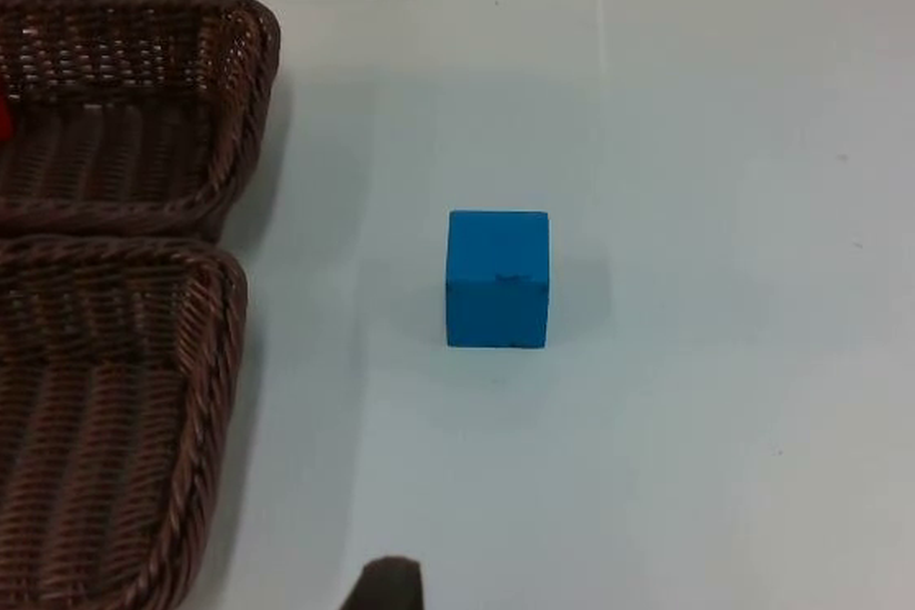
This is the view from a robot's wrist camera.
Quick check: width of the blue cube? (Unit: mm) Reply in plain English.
To grasp the blue cube, the gripper must open about 47 millimeters.
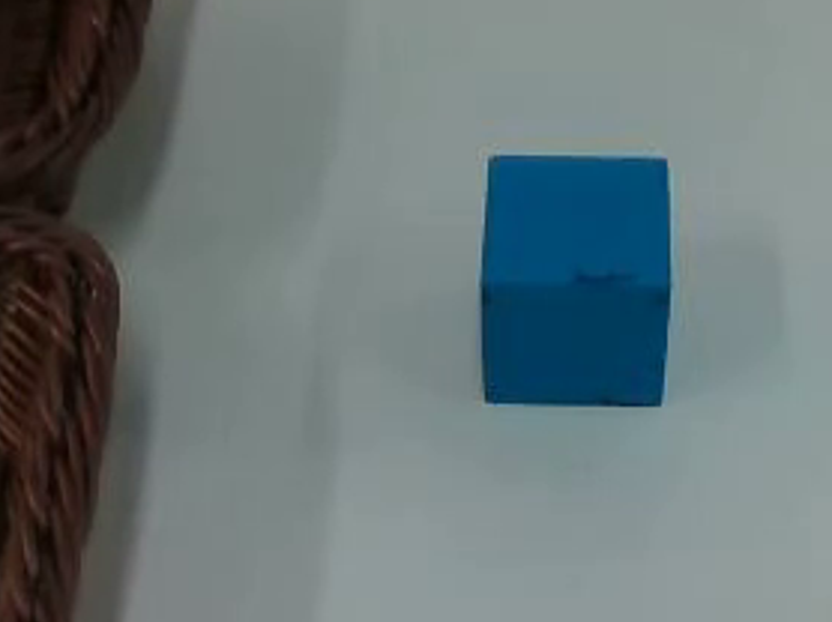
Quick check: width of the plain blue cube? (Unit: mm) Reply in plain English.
To grasp the plain blue cube, the gripper must open about 47 millimeters.
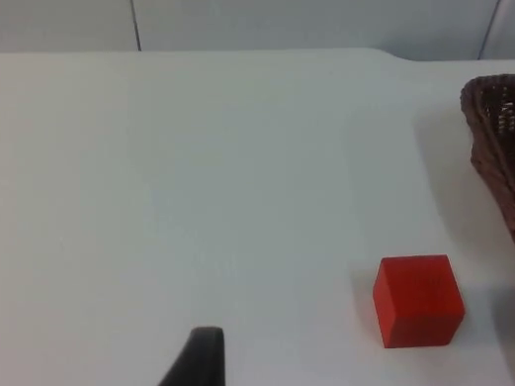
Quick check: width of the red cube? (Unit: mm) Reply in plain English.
To grasp the red cube, the gripper must open about 63 millimeters.
